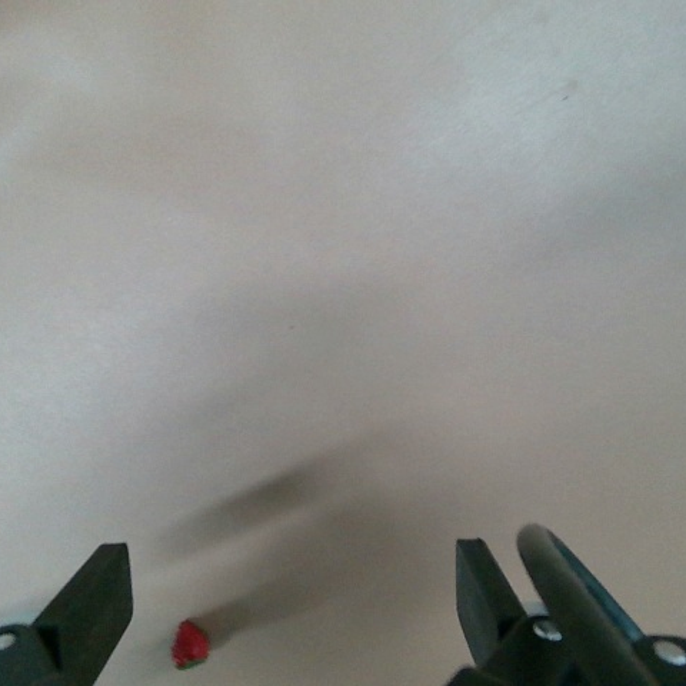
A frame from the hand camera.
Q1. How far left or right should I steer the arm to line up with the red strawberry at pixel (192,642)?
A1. left 10.9cm

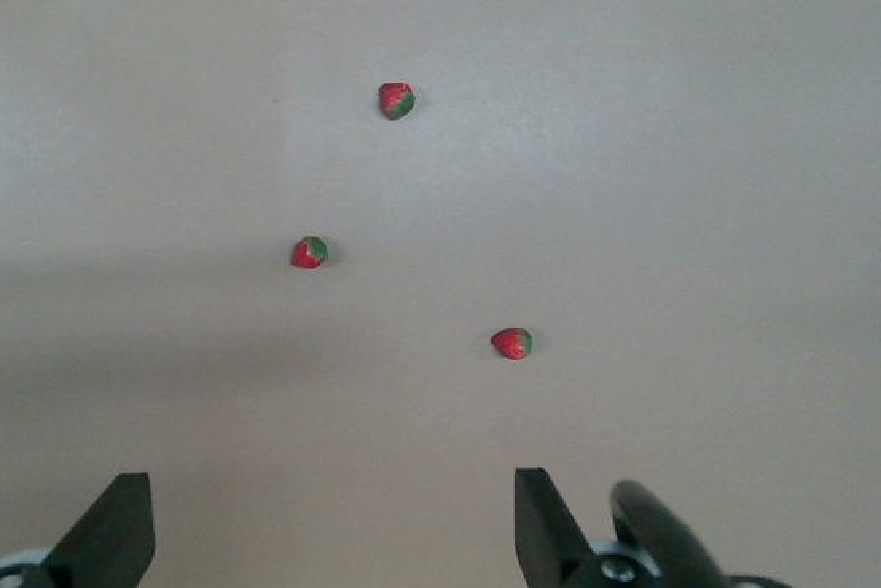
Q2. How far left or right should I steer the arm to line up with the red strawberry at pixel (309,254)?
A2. left 4.9cm

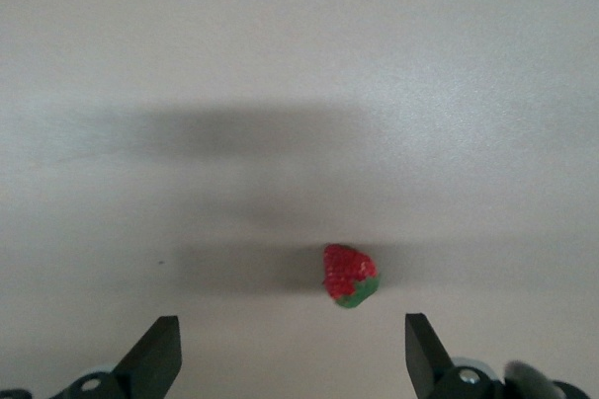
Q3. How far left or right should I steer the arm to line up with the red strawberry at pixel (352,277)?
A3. right 2.9cm

